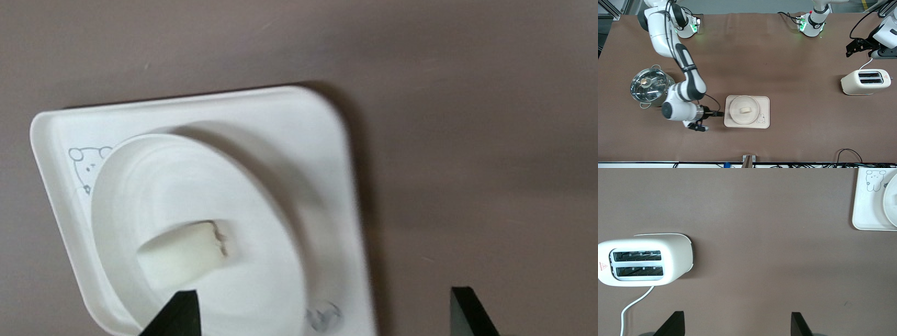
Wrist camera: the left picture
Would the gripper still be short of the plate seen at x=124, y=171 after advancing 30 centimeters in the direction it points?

No.

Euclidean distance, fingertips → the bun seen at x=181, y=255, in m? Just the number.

0.209

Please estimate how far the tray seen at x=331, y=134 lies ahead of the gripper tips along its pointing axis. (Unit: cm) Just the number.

11.0

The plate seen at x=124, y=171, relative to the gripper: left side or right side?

left

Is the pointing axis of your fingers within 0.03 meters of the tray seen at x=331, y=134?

No.

